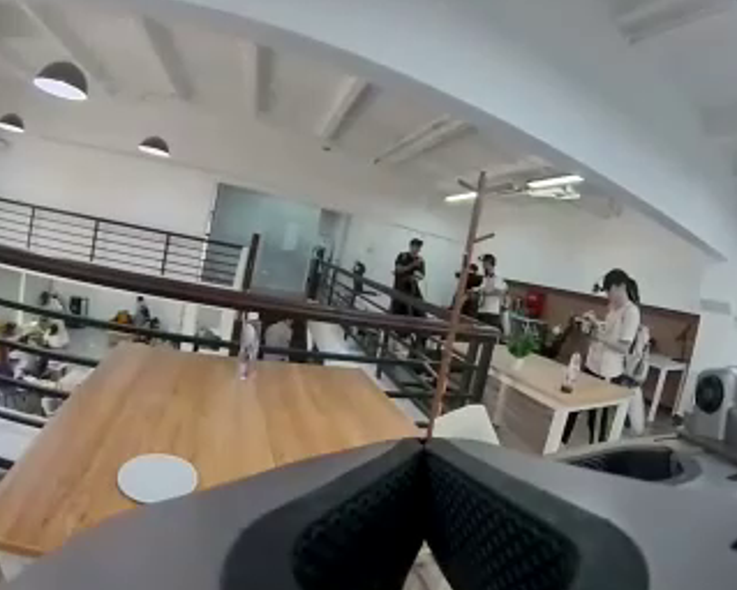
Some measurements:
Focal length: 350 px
Query: Estimate the camera's range to point [731, 121]. Report lengths in m. Reply in plain English.
Result: From the lens, point [731, 121] is about 1.99 m away.
Query: Estimate how far point [239, 276] lies from point [423, 137] in the physical scene. Report lengths in m. Reply in plain English.
Result: Going straight from point [423, 137] to point [239, 276] covers 3.73 m.
Query: Between point [273, 433] and point [396, 174], how far is it? Report lengths in m. Reply in plain English.
Result: As the crow flies, point [396, 174] to point [273, 433] is 6.32 m.
Query: Point [396, 174] and point [273, 433]: which one is nearer to the camera? Reply in plain English.
Result: Between point [273, 433] and point [396, 174], the nearer to the camera turns out to be point [273, 433].
Query: Can you tell how far point [239, 276] is from the camera? Report lengths in m. Reply in plain English.
Result: Point [239, 276] is at a depth of 5.75 m.
Query: For point [423, 137] and point [731, 352], whose distance to the camera is larger? Reply in plain English.
Result: Comparing point [731, 352] and point [423, 137], the more distant object is point [423, 137].
